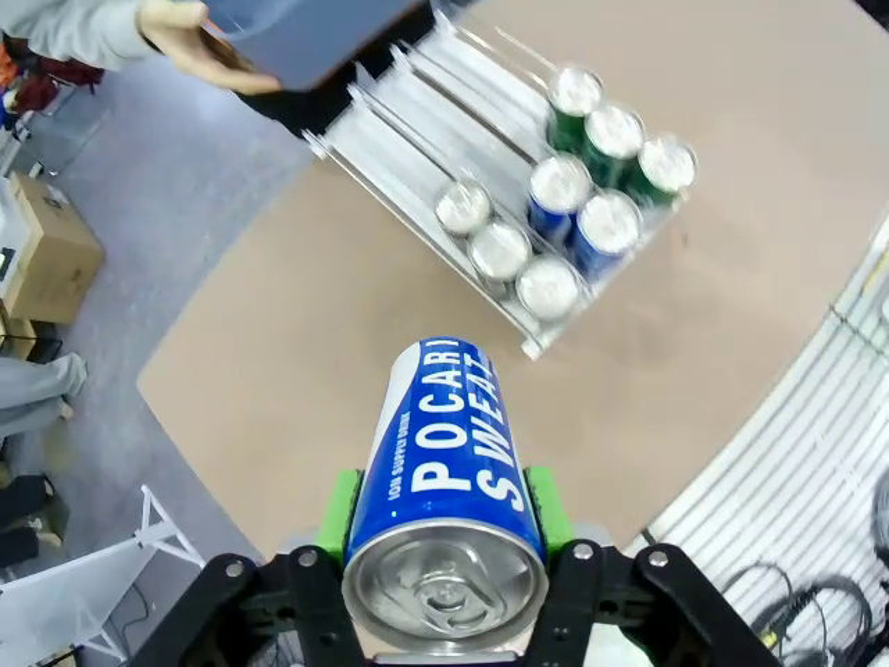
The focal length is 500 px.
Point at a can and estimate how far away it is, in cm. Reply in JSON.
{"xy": [446, 575], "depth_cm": 10.1}
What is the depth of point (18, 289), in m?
1.384
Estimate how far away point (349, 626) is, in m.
0.082
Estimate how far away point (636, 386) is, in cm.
50.5
